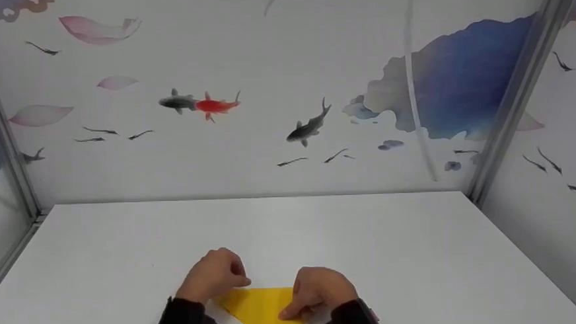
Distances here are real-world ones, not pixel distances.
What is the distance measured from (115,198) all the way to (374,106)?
28.19 inches

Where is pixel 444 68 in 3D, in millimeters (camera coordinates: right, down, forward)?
(357, -214, 871)

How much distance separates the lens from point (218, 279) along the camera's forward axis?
55.3cm

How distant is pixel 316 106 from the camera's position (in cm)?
87.4

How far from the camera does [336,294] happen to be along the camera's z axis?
0.540m

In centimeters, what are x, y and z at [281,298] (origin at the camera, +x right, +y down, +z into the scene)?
(-1.2, 25.7, 65.7)

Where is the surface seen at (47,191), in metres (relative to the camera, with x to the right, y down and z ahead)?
(-0.631, 0.076, 0.852)

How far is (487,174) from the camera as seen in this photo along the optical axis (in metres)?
1.001

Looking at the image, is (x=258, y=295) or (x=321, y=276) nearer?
(x=321, y=276)

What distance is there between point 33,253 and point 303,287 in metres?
0.589

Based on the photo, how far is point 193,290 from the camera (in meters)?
0.517

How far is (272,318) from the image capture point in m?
0.620

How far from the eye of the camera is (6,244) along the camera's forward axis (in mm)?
775

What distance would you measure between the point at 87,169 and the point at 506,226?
1069 millimetres

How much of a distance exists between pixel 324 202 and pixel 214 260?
44.5 centimetres

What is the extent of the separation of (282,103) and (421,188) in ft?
1.556

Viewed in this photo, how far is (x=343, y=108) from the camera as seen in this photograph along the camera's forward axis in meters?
0.889

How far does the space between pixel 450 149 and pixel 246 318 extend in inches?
27.14

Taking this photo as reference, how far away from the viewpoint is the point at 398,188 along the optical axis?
1.019 meters
